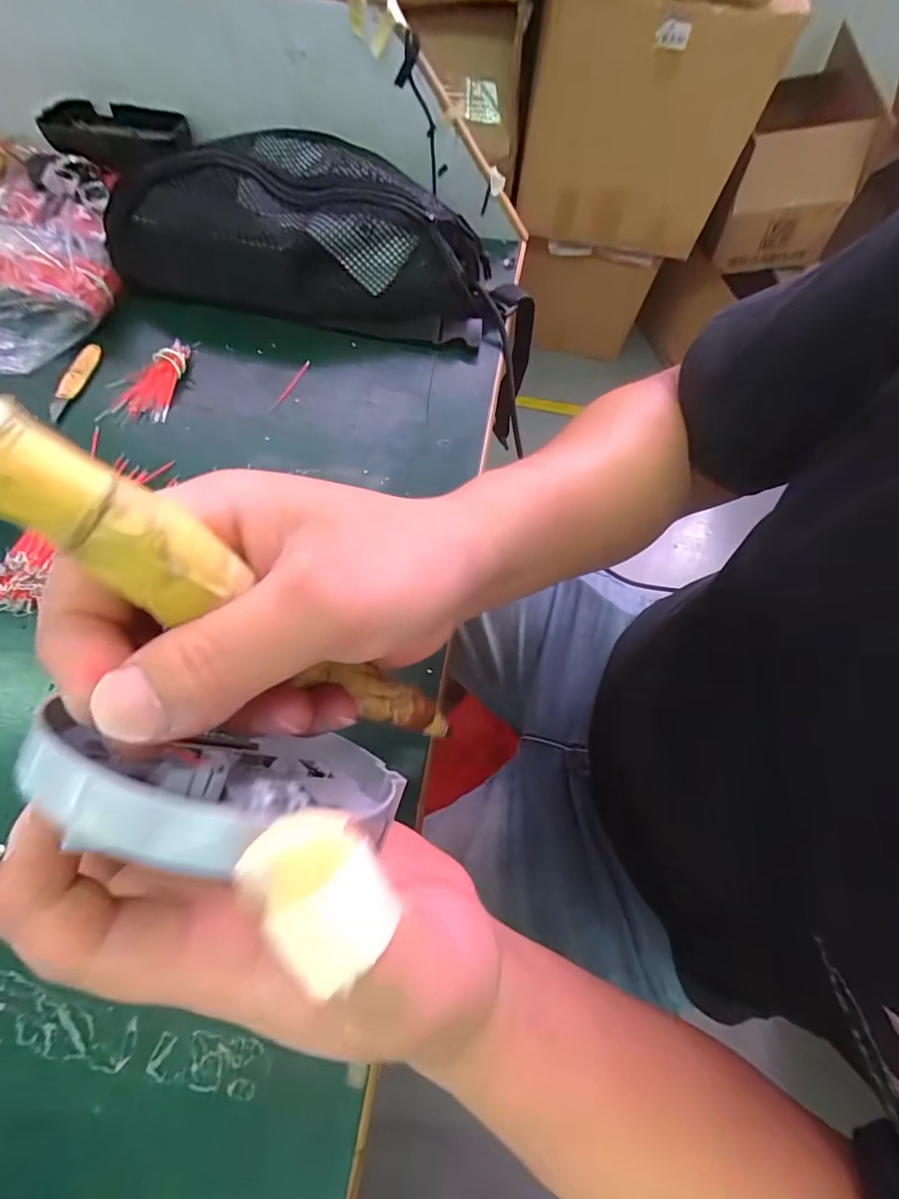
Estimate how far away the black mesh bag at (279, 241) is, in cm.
36.5
